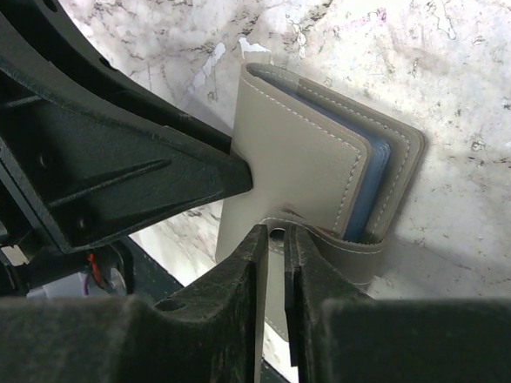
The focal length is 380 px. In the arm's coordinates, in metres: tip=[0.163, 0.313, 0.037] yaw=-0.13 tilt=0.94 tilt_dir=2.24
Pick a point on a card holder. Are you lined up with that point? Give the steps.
Card holder: pixel (306, 132)
Where the gripper would land if lowered straight down: (320, 216)
Error right in the image ≈ 0.009 m (as if seen from straight overhead; perspective puts the point's pixel left of the landing spot)
Error up in the image ≈ 0.040 m
Image right, in the arm's axes = (cos(yaw), sin(yaw)) = (cos(-0.13), sin(-0.13)) = (0.992, -0.130)
Image up, in the arm's axes = (-sin(yaw), cos(yaw)) = (0.130, 0.992)
Move = error right * image right + error up * image up = 0.009 * (0.992, -0.130) + 0.040 * (0.130, 0.992) = (0.014, 0.039) m
Target = tip + move = (0.163, 0.313) + (0.014, 0.039) = (0.177, 0.352) m
Length of the move = sqrt(0.014^2 + 0.039^2) = 0.041 m
Lined up (within 0.02 m)? 0.041 >= 0.02, so no
